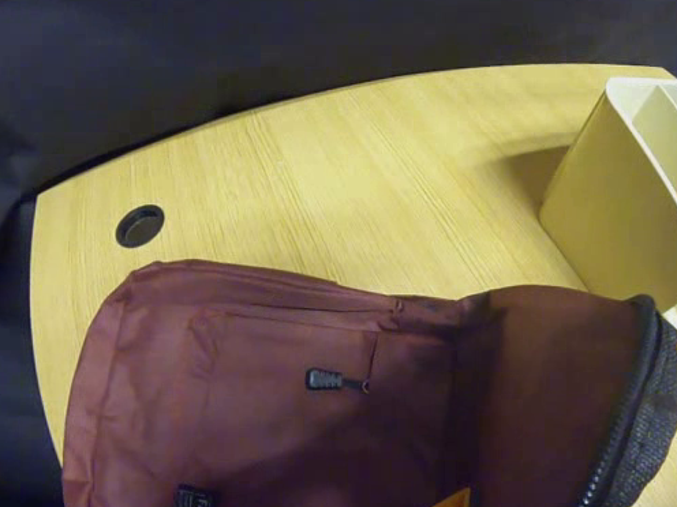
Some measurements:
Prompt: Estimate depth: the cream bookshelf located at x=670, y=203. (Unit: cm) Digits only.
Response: 22.9

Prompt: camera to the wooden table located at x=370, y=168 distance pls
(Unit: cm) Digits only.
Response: 44.1

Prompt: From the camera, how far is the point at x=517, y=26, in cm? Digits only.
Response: 45.8

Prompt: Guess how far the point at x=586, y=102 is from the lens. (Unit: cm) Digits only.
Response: 53.4

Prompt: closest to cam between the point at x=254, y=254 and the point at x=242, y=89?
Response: point at x=254, y=254

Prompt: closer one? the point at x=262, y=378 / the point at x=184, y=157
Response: point at x=262, y=378

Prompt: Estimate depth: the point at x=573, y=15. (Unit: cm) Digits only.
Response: 43.9

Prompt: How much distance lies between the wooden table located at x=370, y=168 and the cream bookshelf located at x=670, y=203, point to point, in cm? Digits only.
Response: 28.8

